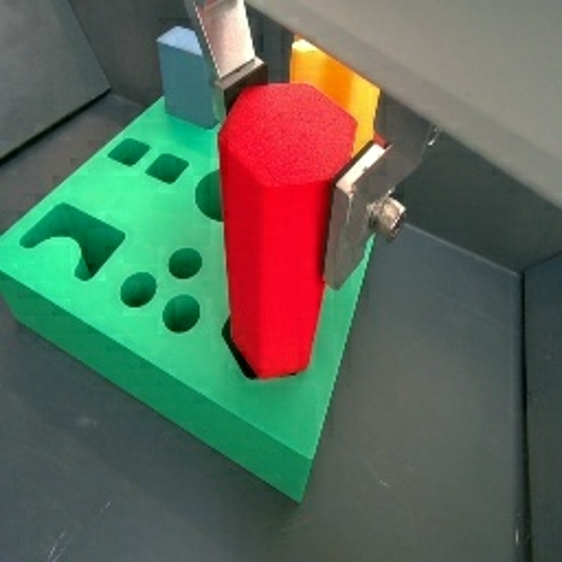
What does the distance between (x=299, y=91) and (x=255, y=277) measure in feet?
0.188

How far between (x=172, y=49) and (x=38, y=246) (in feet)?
0.522

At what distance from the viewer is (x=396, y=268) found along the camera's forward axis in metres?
0.306

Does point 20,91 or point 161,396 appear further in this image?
point 20,91

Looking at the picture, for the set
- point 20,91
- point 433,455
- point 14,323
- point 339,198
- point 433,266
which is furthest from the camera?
point 20,91

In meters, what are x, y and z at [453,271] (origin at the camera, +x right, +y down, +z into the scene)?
(0.163, -0.007, 0.310)

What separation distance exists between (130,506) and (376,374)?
17.2 cm

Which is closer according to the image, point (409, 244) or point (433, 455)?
point (433, 455)

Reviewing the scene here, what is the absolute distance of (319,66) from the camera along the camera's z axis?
6.75 inches

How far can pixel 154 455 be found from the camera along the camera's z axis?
20.9cm

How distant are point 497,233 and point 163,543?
321 millimetres

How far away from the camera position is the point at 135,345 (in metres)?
0.190

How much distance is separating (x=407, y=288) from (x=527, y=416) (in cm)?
10.8

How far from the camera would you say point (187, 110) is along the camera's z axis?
0.312 metres

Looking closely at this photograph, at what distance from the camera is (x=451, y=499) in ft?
0.679

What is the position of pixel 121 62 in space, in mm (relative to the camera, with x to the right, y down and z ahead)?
(-189, -202, 419)

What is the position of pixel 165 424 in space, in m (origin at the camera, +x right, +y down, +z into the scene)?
(-0.070, 0.069, 0.219)

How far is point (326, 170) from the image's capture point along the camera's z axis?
11.1 cm

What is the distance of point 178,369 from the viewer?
18.5 cm

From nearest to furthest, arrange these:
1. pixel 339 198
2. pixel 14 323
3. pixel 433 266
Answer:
1. pixel 339 198
2. pixel 14 323
3. pixel 433 266

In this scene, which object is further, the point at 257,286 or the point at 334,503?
the point at 334,503

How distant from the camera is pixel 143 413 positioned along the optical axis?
0.222 meters

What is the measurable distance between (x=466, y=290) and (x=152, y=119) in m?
0.306
